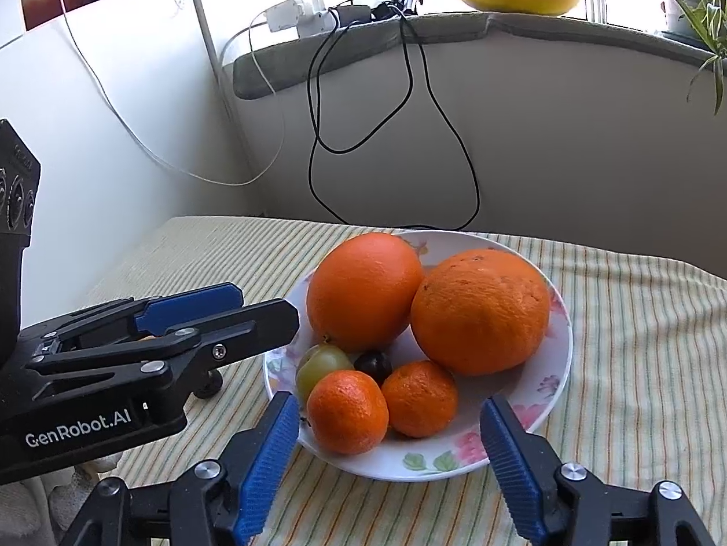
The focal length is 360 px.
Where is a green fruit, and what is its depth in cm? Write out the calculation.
Position in the image: (320, 360)
Opposite edges: (296, 383), (342, 351)
Apparent span = sqrt((342 - 296)^2 + (383 - 351)^2) = 56 px
Real span: about 2.9 cm
Distance = focal length * real span / apparent span = 360 * 2.9 / 56 = 18.6 cm
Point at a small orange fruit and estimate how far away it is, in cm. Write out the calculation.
Position in the image: (420, 392)
Opposite edges: (412, 362), (431, 435)
Apparent span = sqrt((431 - 412)^2 + (435 - 362)^2) = 75 px
Real span: about 3.6 cm
Distance = focal length * real span / apparent span = 360 * 3.6 / 75 = 17.3 cm
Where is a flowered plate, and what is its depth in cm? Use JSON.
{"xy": [533, 386], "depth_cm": 16.6}
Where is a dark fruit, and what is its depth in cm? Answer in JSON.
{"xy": [372, 363], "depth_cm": 19.7}
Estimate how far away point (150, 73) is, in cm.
36.7
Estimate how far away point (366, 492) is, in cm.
16.7
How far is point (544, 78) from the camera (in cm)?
33.2
